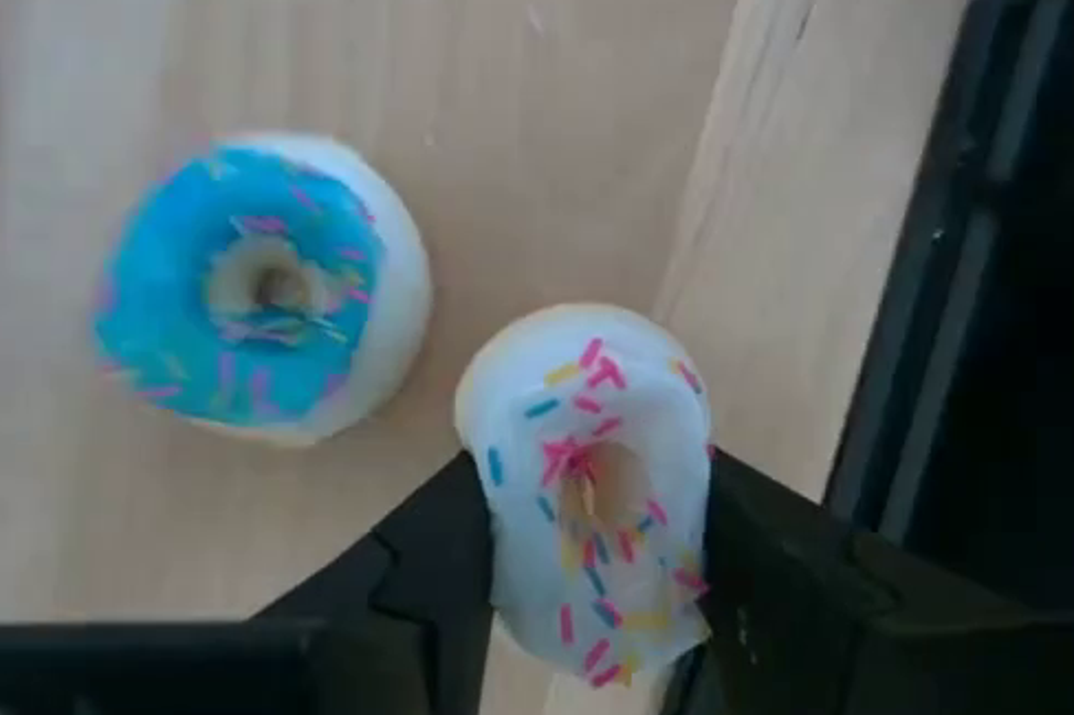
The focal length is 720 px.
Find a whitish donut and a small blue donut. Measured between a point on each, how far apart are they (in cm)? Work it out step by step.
Whitish donut: pixel (590, 487), depth ≈ 9.5 cm
Small blue donut: pixel (262, 289), depth ≈ 10.6 cm
Difference across the image ≈ 5.5 cm
Depth difference = 10.6 − 9.5 = 1.1 cm
Distance = √(difference across the image² + depth difference²) = √(5.5² + 1.1²) = 5.6 cm
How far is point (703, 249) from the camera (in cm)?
13.4
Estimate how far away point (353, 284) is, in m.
0.104
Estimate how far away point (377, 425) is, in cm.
12.7
